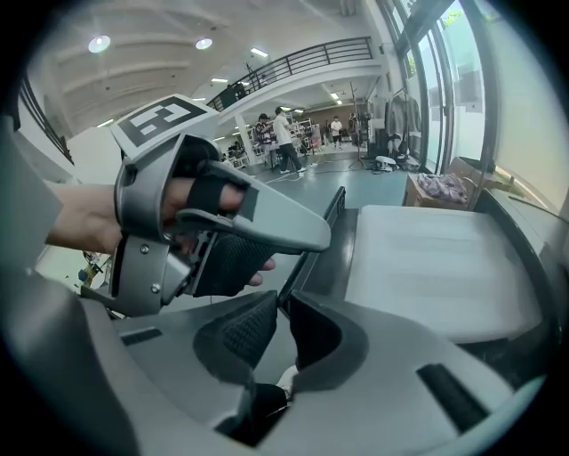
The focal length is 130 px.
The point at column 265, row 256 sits 13 centimeters from the camera.
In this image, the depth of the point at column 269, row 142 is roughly 341 centimeters.
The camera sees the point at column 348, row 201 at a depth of 167 centimeters.
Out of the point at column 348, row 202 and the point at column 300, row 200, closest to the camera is the point at column 348, row 202.
